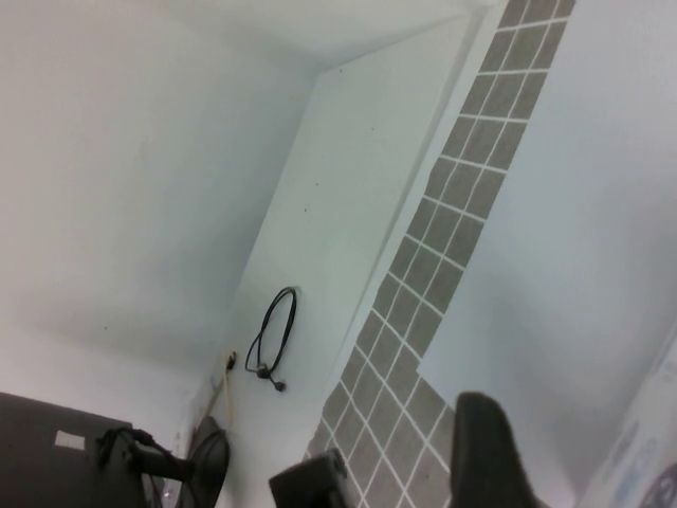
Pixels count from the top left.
Depth to pixel (181, 367), please. Give it in m.
Answer:
1.48
Guess how far pixel (181, 109) is from the lens. Give it in m.
Answer:
1.28
How far does pixel (39, 365) sit from pixel (181, 109)? Give it in m.
Answer:
0.66
Quick one: pixel (183, 165) or pixel (509, 219), which is farther out from the camera?
Answer:
pixel (183, 165)
What's the distance between pixel (193, 454) and pixel (181, 367)? Give it in m.
Answer:
0.48
